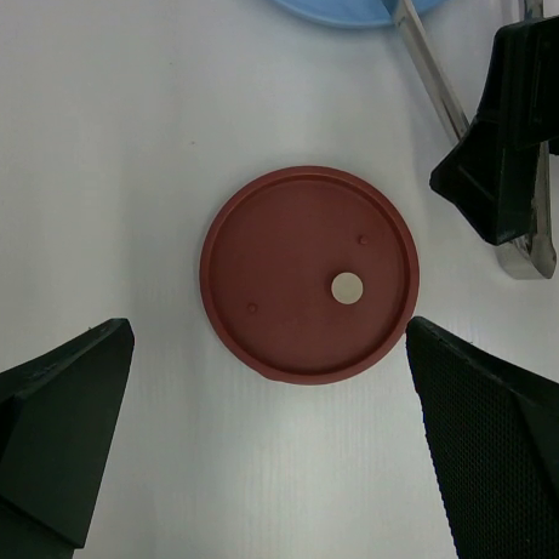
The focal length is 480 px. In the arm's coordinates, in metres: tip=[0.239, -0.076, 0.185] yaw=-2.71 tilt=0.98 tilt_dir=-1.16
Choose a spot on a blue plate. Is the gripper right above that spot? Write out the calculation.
Blue plate: at (341, 1)
Going straight down, the gripper lands at: (259, 326)
Error right in the picture ~ 0.059 m
Error up in the picture ~ 0.228 m
Picture right, in the arm's axes = (cos(yaw), sin(yaw)) = (cos(-2.71), sin(-2.71)) = (-0.908, -0.418)
Picture up, in the arm's axes = (-sin(yaw), cos(yaw)) = (0.418, -0.908)
Move = error right * picture right + error up * picture up = 0.059 * (-0.908, -0.418) + 0.228 * (0.418, -0.908) = (0.042, -0.232) m
New position = tip + move = (0.239, -0.076) + (0.042, -0.232) = (0.281, -0.308) m
Length of the move = sqrt(0.042**2 + (-0.232)**2) = 0.236 m
Lined up (within 0.02 m)? 0.236 >= 0.02, so no
